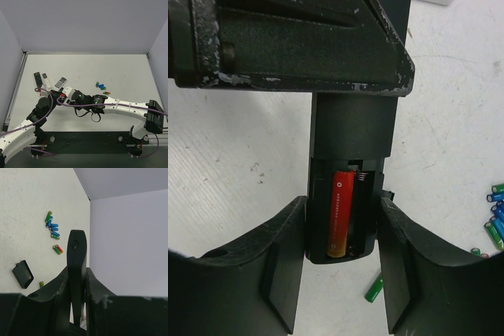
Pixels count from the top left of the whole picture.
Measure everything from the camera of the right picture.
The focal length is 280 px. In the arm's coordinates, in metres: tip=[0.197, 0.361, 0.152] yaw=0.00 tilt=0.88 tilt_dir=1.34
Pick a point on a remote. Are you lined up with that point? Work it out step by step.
Remote: pixel (351, 130)
Where the gripper would land if it went straight down: (340, 202)
Error right in the image ~ -0.005 m (as if seen from straight overhead; perspective puts the point's pixel right of the landing spot)
Error up in the image ~ 0.035 m
Image right, in the arm's axes = (cos(yaw), sin(yaw)) = (cos(0.00), sin(0.00)) = (1.000, 0.000)
Image up, in the arm's axes = (-sin(yaw), cos(yaw)) = (0.000, 1.000)
Move = error right * image right + error up * image up = -0.005 * (1.000, 0.000) + 0.035 * (0.000, 1.000) = (-0.005, 0.035) m
New position = tip + move = (0.197, 0.361) + (-0.005, 0.035) = (0.192, 0.396) m
Distance to move = sqrt((-0.005)**2 + 0.035**2) = 0.035 m
Lined up (within 0.02 m)? 0.035 >= 0.02, so no
